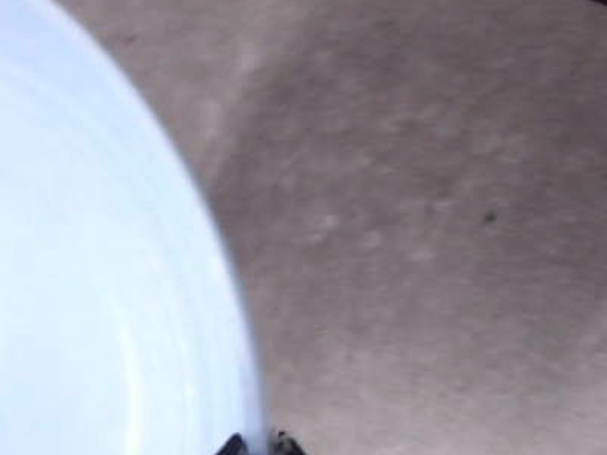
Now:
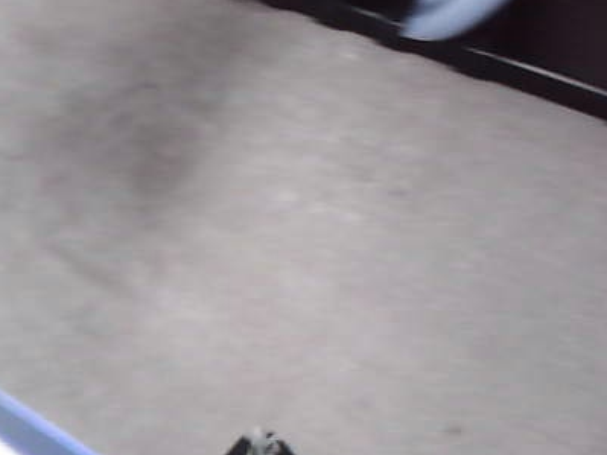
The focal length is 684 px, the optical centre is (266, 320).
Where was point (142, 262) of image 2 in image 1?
hidden
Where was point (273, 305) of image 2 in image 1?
[319, 385]
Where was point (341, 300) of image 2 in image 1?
[411, 383]
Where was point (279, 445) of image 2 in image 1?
on the gripper
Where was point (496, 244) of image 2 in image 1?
out of view
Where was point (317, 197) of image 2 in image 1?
[373, 224]
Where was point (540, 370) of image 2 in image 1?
out of view
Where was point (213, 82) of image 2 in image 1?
[217, 34]
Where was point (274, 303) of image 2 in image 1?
[321, 383]
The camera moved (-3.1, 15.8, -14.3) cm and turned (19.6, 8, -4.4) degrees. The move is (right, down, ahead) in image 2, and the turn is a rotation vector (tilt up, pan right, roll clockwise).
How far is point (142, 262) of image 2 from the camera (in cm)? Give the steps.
In image 1: hidden, so can't triangulate
Depth ≈ 48.7 cm
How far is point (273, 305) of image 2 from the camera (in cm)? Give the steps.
In image 1: (319, 385)
Lens distortion: small
Without the rotation = (319, 385) rotated by (-19.6, -8, 4.4) degrees = (208, 640)
Disparity in y = 640 − 305 = 335 px
Pixels from centre = 640 − 320 = 320 px
Depth = (focal length × move down − pixels from centre × move ahead) ÷ disparity = (684 × 15.8 − 320 × (-14.3)) ÷ 335 = (10807.2 − (-4576)) ÷ 335 = 15383.2 ÷ 335 = 45.9 cm
